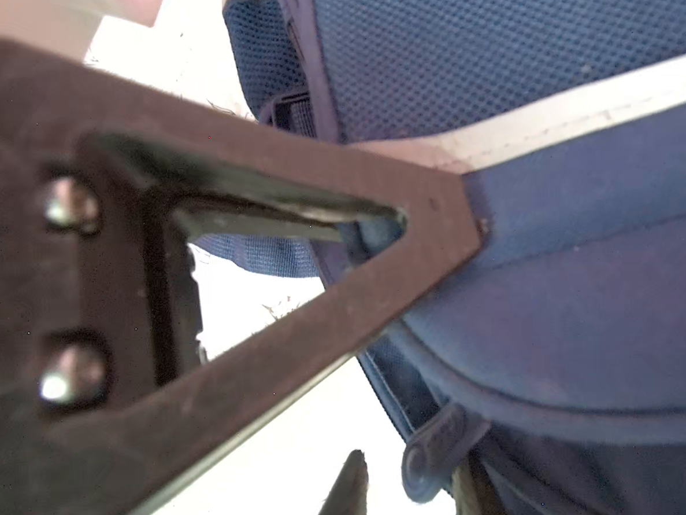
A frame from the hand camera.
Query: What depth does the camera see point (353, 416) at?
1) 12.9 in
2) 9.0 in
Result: 2) 9.0 in
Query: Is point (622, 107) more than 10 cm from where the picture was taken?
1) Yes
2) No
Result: 2) No
